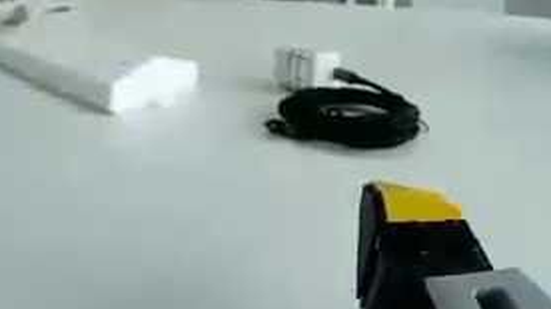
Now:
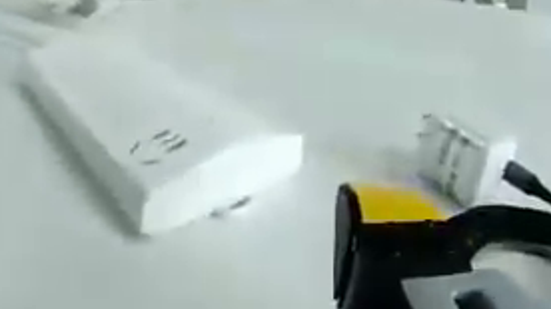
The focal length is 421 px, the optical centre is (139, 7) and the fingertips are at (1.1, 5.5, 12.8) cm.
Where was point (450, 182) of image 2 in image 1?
[297, 83]
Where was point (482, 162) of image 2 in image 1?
[312, 66]
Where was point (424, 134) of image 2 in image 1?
[276, 59]
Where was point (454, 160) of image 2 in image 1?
[295, 69]
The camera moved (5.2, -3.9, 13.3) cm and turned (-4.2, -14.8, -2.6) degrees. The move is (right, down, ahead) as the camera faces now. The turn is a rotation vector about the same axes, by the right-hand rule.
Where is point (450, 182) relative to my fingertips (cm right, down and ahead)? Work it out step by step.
In image 1: (297, 83)
Lens distortion: too large to triangulate
Estimated depth ≈ 15.3 cm
Right of the camera ≈ 15.4 cm
Down from the camera ≈ 8.7 cm
From the fingertips = (right, down, depth) − fingertips = (15.4, 8.7, 15.3) − (1.1, 5.5, 12.8) = (14.3, 3.2, 2.5) cm
Between the fingers? no
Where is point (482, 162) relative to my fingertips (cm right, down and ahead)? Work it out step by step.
In image 1: (312, 66)
Lens distortion: too large to triangulate
Estimated depth ≈ 13.7 cm
Right of the camera ≈ 15.9 cm
Down from the camera ≈ 7.2 cm
From the fingertips = (right, down, depth) − fingertips = (15.9, 7.2, 13.7) − (1.1, 5.5, 12.8) = (14.8, 1.7, 0.9) cm
Between the fingers? no
